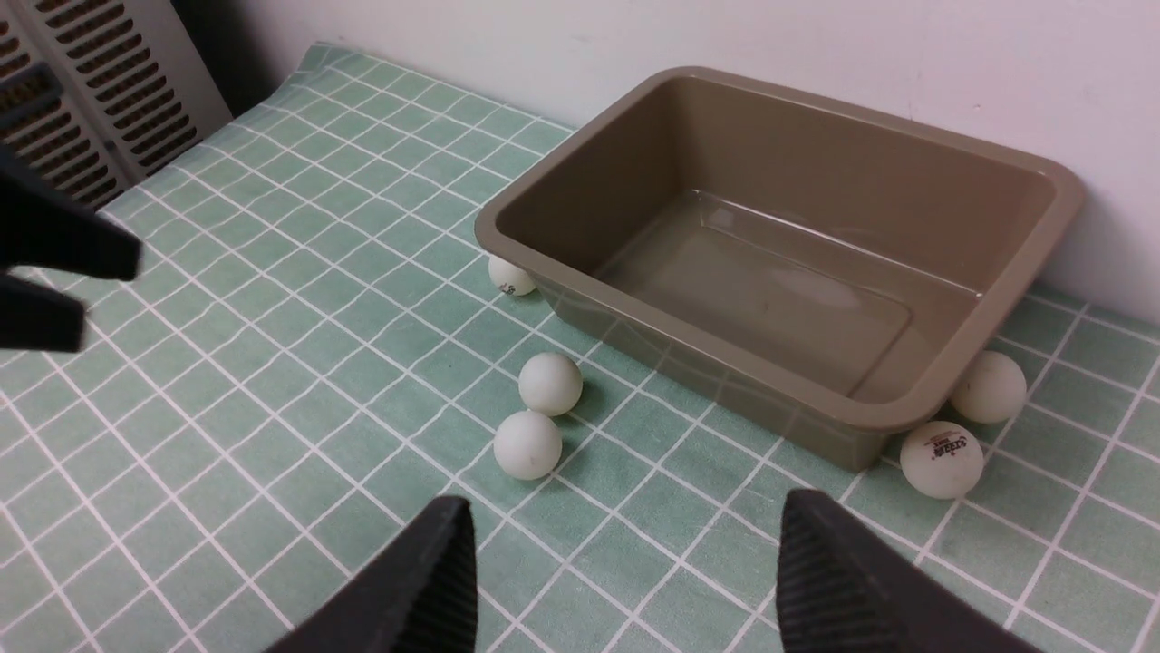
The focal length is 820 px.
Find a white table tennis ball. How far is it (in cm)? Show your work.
Pixel: (940, 456)
Endpoints: (941, 422), (941, 498)
Size in pixels = 498 - 422 = 76 px
True size ≈ 3.9 cm
Distance from the camera = focal length × true size / size in pixels = 820 × 3.9 / 76 = 42.1 cm
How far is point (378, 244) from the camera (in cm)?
68.4
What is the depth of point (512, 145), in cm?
76.0
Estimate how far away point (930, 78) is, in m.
0.50
